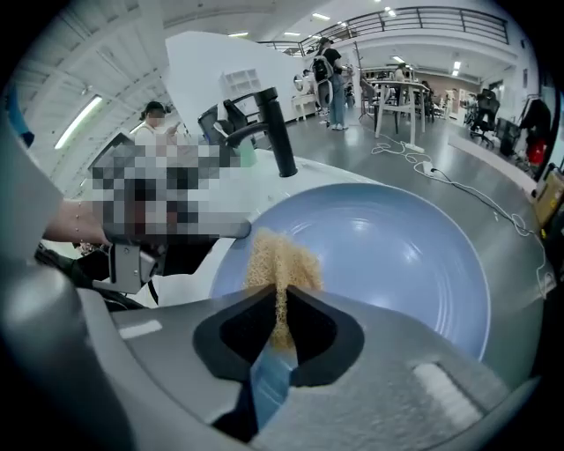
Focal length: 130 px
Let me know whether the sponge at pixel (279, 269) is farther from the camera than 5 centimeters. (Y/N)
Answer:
Y
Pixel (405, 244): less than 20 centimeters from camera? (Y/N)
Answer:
Y
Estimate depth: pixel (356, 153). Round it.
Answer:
127 centimeters
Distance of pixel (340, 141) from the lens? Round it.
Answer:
160 centimeters
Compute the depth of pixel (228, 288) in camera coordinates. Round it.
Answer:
12 centimeters
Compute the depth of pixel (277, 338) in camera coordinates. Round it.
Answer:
9 centimeters
